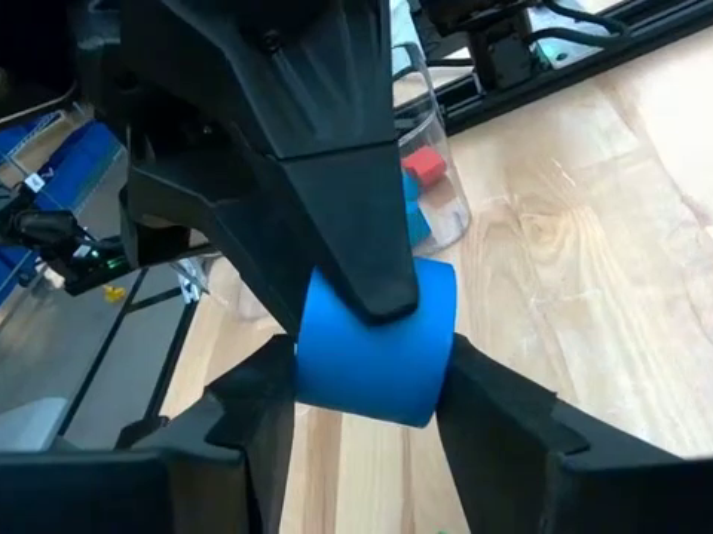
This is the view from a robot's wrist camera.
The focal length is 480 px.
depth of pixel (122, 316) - 2.294 m.
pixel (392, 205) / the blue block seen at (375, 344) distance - 0.029 m.
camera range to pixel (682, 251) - 0.287 m.
